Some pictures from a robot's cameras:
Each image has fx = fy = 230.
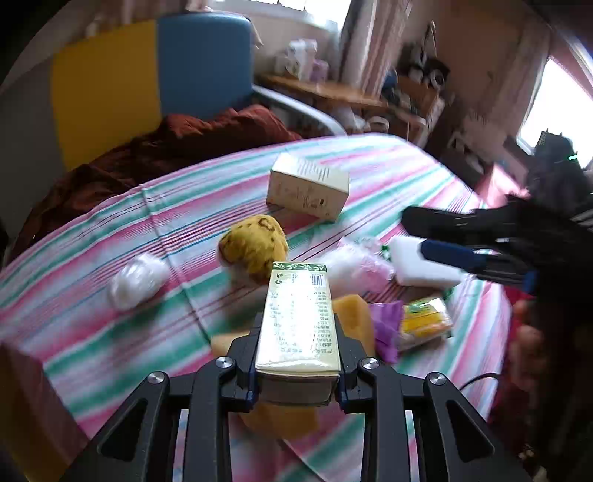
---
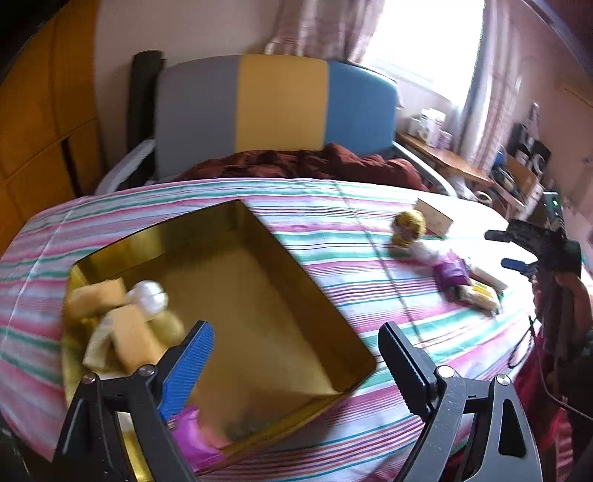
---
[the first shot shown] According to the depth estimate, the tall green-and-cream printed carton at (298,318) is 9.2cm from the camera.
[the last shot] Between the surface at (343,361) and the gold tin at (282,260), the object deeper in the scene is the gold tin at (282,260).
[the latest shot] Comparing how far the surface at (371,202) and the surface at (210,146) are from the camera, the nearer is the surface at (371,202).
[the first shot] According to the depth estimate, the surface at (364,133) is 96.1cm from the camera.
